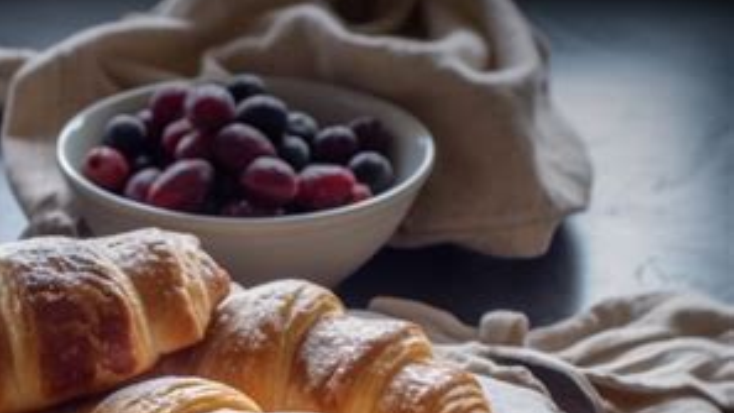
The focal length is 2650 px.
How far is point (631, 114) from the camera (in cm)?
106.8
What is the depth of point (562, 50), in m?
1.12
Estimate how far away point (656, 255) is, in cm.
96.5
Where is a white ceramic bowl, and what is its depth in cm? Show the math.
Location: (265, 236)
Endpoints: (67, 181), (413, 196)
Size in the image = √((413 - 67)² + (196 - 181)²) = 346 px
True size ≈ 11.7 cm
Depth = focal length × true size / size in the image = 2650 × 11.7 / 346 = 89.6 cm
